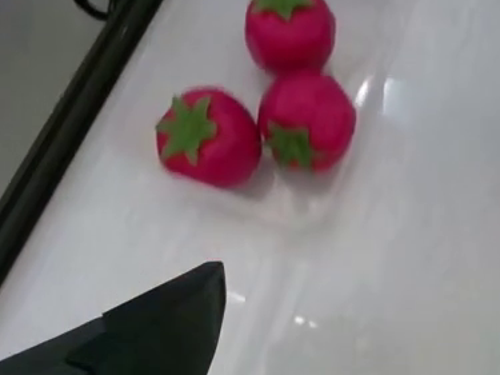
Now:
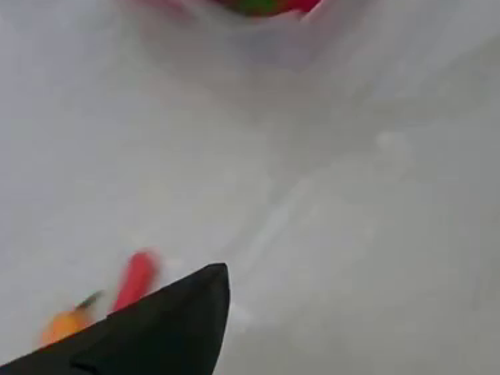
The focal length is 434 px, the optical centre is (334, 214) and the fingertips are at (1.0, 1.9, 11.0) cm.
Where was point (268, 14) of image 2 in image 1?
[304, 164]
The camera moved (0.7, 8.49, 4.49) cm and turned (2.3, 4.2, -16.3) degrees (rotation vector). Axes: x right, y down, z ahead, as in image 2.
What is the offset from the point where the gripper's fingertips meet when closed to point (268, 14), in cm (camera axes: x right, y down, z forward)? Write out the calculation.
In image 1: (304, 164)
Lens distortion: small
With the camera's turn undone = (304, 164) rotated by (-2.3, -4.2, 16.3) degrees = (285, 170)
Shift in y = 170 − 14 = 156 px
Pixels from centre = 170 − 214 = -44 px
Depth = (focal length × move down − pixels from centre × move ahead) ÷ shift = (434 × 8.49 − (-44) × 4.49) ÷ 156 = (3684.66 − (-197.56)) ÷ 156 = 3882.22 ÷ 156 = 24.9 cm
Right of the camera = (x − centre x) × depth ÷ focal length = (268 − 334) × 24.9 ÷ 434 = -3.8 cm
Down from the camera = (y − centre y) × depth ÷ focal length = (14 − 214) × 24.9 ÷ 434 = -11.5 cm
Offset = (right, down, depth) − fingertips = (-3.8, -11.5, 24.9) − (1.0, 1.9, 11.0) = (-4.8, -13.4, 13.9) cm
Between the fingers? no
